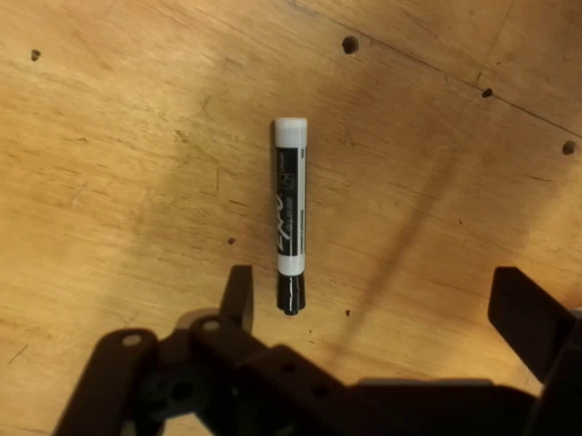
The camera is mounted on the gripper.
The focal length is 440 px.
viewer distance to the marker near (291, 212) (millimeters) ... 255
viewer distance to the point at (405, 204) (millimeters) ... 283
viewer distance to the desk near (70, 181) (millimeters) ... 251
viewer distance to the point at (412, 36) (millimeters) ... 256
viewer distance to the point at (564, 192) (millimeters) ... 296
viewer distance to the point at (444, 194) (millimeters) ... 285
